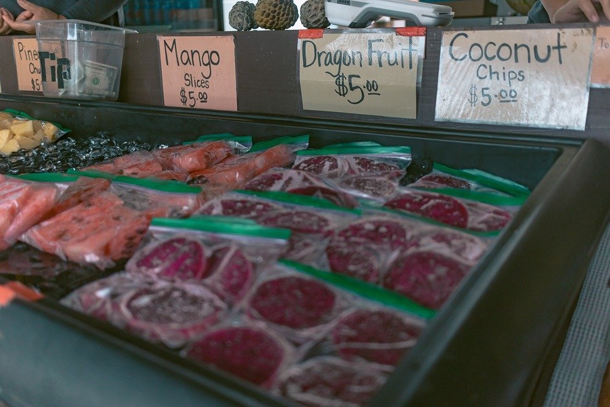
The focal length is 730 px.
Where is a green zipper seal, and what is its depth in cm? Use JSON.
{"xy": [364, 290], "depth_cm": 71.1}
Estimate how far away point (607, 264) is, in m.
0.978
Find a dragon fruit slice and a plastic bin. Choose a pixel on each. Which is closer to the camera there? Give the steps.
Dragon fruit slice: pixel (171, 312), depth: about 71.0 cm
Plastic bin: pixel (79, 59), depth: about 152.2 cm
Comparison: 71.0 < 152.2
Answer: dragon fruit slice
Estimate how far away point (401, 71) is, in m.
1.126
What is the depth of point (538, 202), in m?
0.772
